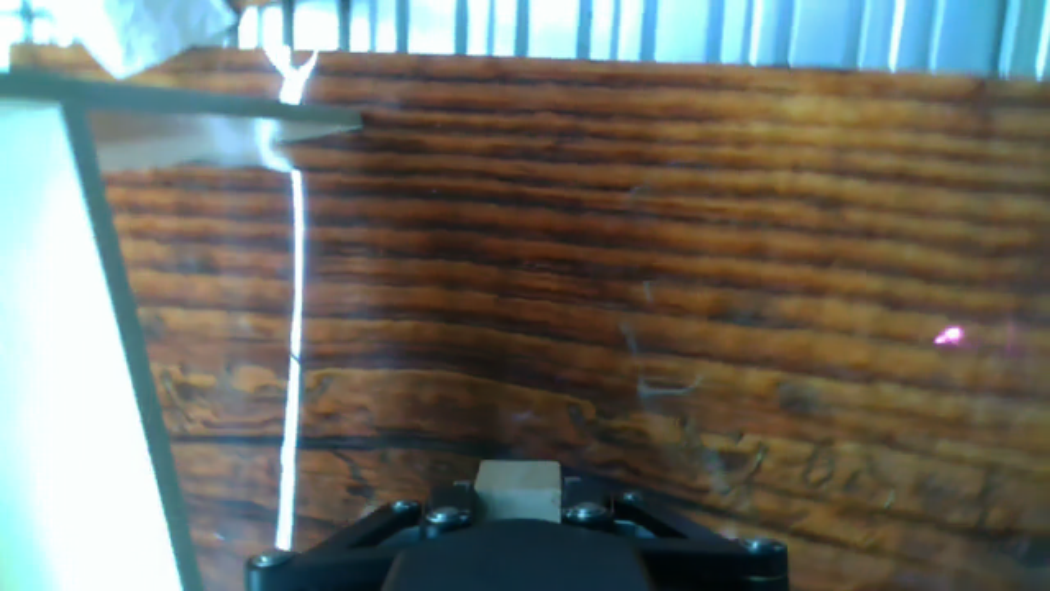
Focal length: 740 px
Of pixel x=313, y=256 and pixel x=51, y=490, pixel x=313, y=256 is lower.
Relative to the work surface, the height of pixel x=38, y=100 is 26.3cm.
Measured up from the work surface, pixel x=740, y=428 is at 0.0cm.
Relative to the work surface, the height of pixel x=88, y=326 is 26.2cm.
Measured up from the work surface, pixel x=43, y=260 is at 26.2cm.
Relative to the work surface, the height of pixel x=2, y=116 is 26.4cm.
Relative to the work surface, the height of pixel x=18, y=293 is 26.2cm.
